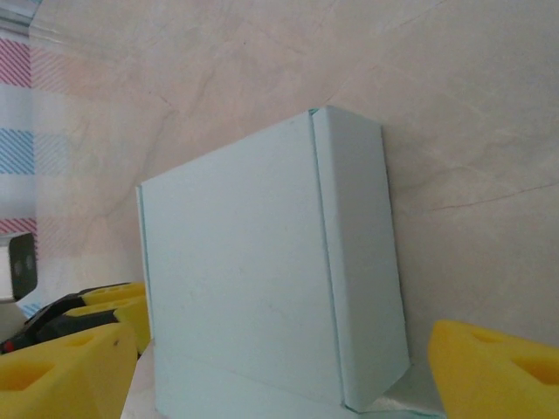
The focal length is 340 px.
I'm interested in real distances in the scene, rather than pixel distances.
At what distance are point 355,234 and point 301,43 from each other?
0.110 meters

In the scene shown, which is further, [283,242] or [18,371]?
[283,242]

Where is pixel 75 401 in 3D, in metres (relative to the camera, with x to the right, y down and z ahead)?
(-0.041, 0.039, 0.069)

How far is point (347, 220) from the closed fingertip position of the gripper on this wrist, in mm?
47

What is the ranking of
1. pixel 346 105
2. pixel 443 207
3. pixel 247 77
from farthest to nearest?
pixel 247 77
pixel 346 105
pixel 443 207

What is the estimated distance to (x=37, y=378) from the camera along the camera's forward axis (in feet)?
0.232

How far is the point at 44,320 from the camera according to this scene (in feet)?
0.768

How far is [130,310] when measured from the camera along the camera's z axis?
0.227 meters

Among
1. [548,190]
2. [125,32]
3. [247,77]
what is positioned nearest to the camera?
[548,190]

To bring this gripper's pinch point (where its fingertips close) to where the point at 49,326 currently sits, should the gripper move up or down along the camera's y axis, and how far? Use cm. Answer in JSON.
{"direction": "down", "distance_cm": 3.8}

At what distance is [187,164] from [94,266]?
1.026 ft

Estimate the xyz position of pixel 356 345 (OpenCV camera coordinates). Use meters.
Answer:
(0.027, 0.045, 0.113)

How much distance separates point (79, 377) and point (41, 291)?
0.702 metres

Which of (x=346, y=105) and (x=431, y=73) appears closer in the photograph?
(x=431, y=73)

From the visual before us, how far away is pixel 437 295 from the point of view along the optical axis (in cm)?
13.2

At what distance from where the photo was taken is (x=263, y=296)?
137 millimetres

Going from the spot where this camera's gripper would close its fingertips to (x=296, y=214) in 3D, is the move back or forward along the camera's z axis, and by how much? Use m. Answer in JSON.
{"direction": "forward", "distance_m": 0.031}

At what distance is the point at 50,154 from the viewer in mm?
555

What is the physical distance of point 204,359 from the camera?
16.8 cm

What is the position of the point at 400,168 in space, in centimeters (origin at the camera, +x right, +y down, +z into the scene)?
(5.1, -1.8, 14.1)

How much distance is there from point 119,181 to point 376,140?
0.958 ft

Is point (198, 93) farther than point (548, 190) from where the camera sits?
Yes

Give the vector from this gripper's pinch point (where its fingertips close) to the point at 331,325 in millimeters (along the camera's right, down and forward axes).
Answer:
(17, 3, 22)

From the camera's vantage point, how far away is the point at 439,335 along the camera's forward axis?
0.288 feet

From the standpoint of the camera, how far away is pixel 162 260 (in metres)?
0.197

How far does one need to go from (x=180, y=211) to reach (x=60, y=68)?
18.18 inches
